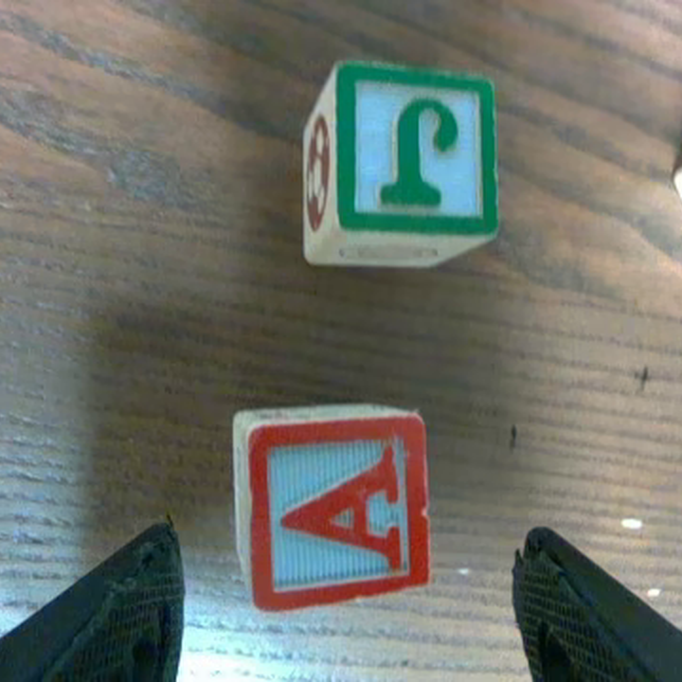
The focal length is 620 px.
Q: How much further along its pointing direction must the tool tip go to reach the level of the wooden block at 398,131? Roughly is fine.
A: Something like 0.04 m.
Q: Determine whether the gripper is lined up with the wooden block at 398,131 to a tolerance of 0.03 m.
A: No
